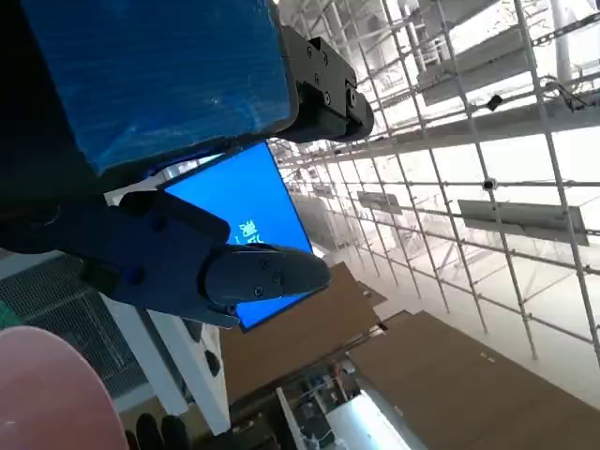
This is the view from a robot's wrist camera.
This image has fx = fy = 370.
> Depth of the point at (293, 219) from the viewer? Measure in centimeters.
125.2 cm
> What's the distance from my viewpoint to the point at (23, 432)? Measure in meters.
0.302 m
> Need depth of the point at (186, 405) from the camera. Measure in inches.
39.8 in
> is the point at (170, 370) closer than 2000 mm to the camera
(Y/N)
Y
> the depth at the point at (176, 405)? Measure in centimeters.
100.4 cm
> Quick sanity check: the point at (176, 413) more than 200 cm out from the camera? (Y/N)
N
